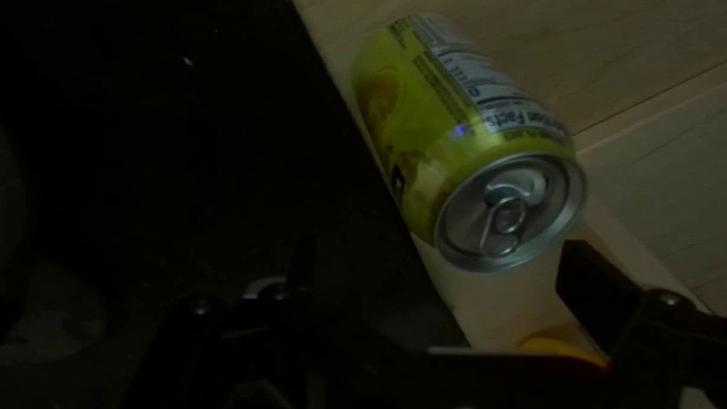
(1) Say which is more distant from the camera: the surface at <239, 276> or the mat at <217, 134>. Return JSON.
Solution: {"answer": "surface at <239, 276>"}
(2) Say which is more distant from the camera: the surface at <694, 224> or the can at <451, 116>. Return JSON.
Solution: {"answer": "surface at <694, 224>"}
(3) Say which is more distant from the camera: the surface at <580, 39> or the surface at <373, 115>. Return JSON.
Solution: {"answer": "surface at <580, 39>"}
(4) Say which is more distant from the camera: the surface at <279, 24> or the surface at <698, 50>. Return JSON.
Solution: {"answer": "surface at <698, 50>"}
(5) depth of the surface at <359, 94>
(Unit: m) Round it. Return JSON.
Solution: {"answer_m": 0.22}
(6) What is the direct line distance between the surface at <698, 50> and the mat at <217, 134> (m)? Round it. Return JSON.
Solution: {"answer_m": 0.29}
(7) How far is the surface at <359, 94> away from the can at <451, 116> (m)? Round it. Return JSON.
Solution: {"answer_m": 0.08}
